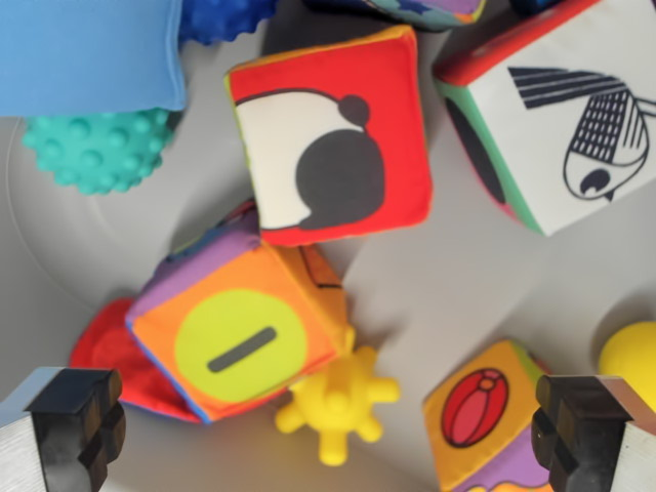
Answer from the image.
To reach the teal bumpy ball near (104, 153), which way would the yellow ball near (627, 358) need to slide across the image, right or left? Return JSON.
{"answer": "left"}

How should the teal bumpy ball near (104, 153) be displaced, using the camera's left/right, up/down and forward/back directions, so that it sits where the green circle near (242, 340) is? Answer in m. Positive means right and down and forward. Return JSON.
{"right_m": 0.061, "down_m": 0.089, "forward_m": 0.013}

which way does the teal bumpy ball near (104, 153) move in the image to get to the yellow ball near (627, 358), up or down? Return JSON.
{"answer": "down"}

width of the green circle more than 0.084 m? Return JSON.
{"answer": false}

